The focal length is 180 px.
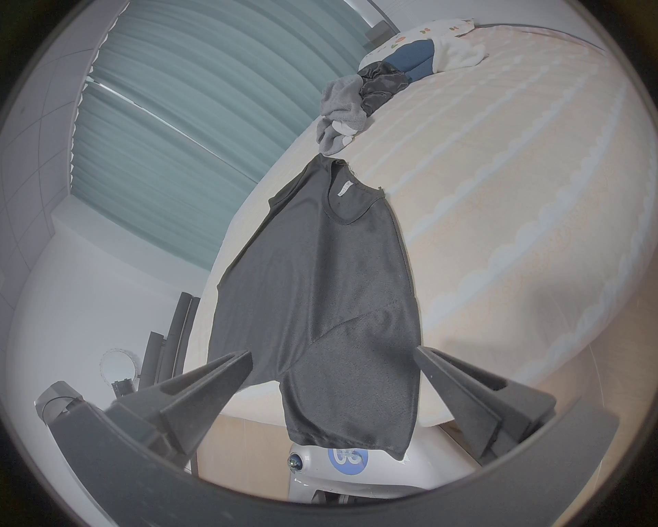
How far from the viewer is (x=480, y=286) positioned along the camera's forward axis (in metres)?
0.103

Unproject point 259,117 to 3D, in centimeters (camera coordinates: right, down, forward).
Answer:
(-57.8, -121.6, 116.4)

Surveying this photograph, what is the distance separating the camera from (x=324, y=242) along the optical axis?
0.259 m

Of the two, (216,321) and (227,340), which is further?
(216,321)

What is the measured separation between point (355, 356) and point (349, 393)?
0.034m

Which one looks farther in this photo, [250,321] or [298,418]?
[250,321]

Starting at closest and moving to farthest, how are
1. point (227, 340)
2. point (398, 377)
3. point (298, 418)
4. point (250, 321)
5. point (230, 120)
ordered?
point (398, 377), point (298, 418), point (250, 321), point (227, 340), point (230, 120)

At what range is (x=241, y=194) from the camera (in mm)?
1685

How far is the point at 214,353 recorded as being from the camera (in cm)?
41.2

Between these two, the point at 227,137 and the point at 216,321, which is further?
the point at 227,137

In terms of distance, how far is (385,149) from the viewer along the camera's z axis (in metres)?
0.263

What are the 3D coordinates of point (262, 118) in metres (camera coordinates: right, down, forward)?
(-0.556, -1.213, 1.174)

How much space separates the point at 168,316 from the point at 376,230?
2717 mm

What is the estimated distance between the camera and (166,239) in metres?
1.871

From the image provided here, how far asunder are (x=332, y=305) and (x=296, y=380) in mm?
96

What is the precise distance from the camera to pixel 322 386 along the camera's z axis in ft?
0.506

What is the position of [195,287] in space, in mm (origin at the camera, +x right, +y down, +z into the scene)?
(-1888, 337, 2158)

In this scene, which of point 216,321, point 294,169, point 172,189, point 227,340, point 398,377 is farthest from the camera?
point 172,189

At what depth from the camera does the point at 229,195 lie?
5.449ft

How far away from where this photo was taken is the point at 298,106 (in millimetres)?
1155

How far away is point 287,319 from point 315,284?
71 millimetres

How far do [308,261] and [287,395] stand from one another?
18.2 centimetres

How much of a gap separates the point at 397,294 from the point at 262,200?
0.786 m
